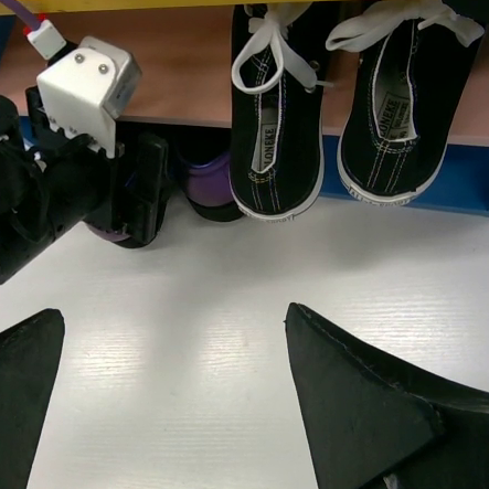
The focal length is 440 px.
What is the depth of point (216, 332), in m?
0.455
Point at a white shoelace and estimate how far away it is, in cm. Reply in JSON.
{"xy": [354, 35], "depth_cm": 24.1}
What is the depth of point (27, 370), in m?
0.115
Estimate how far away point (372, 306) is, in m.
0.415
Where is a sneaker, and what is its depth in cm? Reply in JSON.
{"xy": [280, 53], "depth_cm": 25.0}
